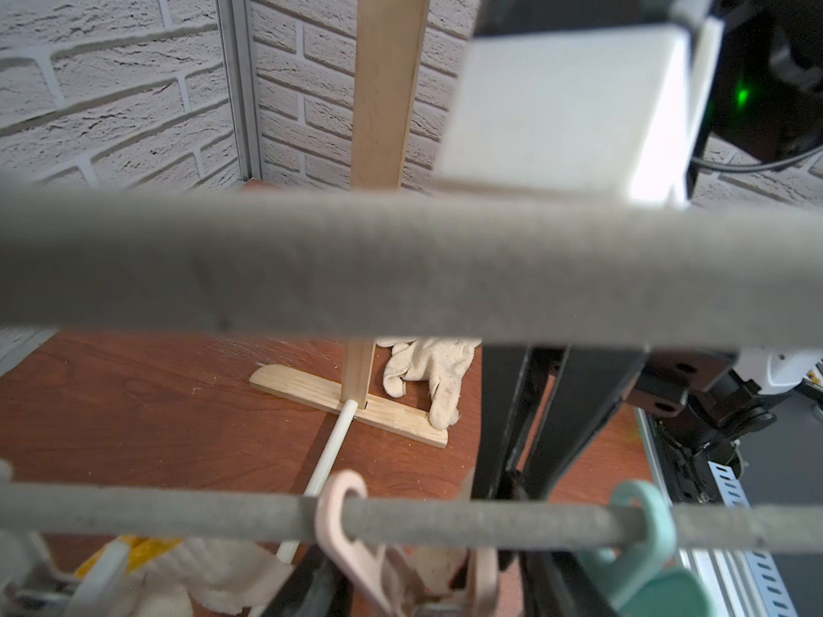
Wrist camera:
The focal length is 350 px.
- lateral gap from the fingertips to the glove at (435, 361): 0.006 m left
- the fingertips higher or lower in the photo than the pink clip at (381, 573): higher
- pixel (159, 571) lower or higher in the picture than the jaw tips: lower
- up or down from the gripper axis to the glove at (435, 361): down
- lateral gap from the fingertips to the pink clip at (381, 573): 0.013 m left
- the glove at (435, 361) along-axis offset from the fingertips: 0.303 m
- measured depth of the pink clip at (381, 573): 0.073 m
